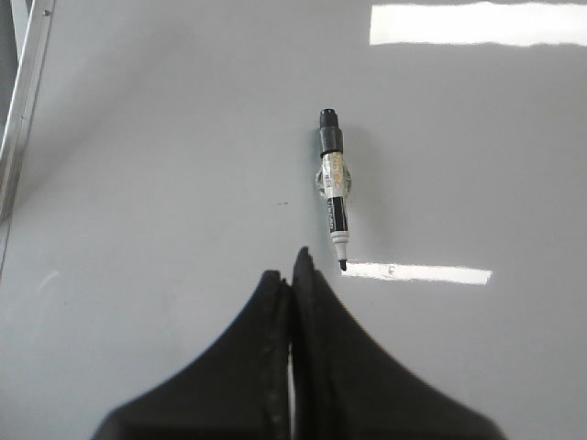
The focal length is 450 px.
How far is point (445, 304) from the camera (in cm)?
36.2
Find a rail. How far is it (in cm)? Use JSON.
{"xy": [20, 110], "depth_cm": 41.4}
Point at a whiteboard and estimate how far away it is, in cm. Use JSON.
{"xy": [166, 165], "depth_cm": 40.0}
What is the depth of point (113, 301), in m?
0.373
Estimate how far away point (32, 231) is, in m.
0.390
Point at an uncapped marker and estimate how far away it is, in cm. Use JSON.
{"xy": [332, 188], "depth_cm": 36.3}
